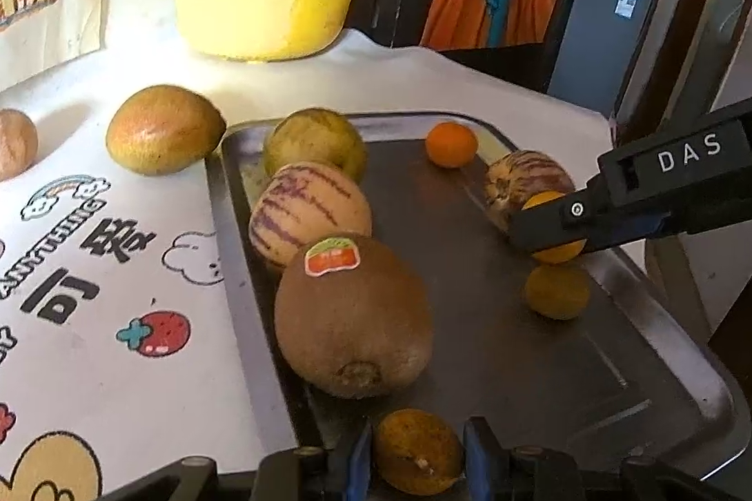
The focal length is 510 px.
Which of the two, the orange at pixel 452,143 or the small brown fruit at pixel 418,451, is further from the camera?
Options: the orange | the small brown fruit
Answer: the orange
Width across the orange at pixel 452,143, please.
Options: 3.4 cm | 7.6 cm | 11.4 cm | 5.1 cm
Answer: 3.4 cm
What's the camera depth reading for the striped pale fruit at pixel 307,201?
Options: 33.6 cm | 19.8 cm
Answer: 19.8 cm
